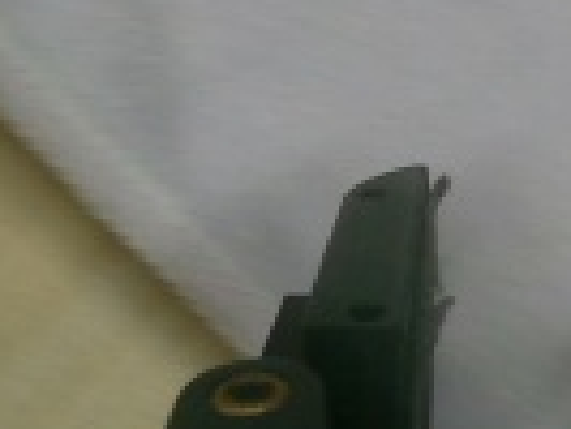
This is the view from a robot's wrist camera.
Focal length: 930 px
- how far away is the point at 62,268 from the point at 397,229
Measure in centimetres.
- 5.1 cm
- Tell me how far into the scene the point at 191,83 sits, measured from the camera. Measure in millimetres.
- 118 mm
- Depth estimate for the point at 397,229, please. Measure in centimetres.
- 8.7 cm
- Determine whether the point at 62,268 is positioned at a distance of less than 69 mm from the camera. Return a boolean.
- false
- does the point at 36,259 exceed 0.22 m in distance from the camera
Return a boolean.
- false
